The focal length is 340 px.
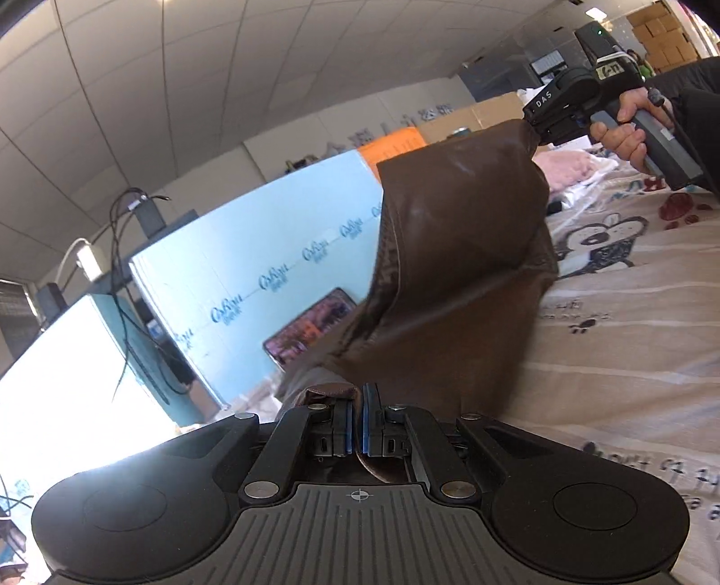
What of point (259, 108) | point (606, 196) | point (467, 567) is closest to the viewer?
point (467, 567)

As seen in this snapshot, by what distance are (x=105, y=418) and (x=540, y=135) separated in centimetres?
67.3

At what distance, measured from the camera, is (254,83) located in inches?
106.49

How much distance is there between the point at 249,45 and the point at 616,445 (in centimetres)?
314.0

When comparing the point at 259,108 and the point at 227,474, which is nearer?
the point at 227,474

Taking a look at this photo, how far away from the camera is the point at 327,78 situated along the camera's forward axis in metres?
3.443

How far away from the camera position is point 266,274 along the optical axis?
0.509 metres

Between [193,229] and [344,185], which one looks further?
[344,185]

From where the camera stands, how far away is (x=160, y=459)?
0.209 ft

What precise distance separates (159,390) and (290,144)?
450.0cm

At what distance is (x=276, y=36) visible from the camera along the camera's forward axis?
6.863 feet

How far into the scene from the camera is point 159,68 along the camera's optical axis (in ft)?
5.331

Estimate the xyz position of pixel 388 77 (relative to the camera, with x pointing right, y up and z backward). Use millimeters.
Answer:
(407, 3577, -4258)

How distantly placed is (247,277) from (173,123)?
121.42 inches

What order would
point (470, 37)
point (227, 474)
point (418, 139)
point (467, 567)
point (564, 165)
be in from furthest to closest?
point (470, 37) → point (418, 139) → point (564, 165) → point (227, 474) → point (467, 567)

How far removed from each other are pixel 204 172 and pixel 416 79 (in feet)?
12.806

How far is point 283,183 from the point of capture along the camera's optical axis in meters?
0.545

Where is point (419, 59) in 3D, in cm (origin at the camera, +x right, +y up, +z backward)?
(86.3, 378.5, -399.6)

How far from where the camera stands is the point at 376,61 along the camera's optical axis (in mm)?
3553

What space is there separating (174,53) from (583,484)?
2.768m

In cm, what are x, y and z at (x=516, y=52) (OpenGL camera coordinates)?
(283.3, 473.1, -432.2)

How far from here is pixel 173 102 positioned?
2.157 meters

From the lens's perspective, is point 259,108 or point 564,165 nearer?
point 564,165
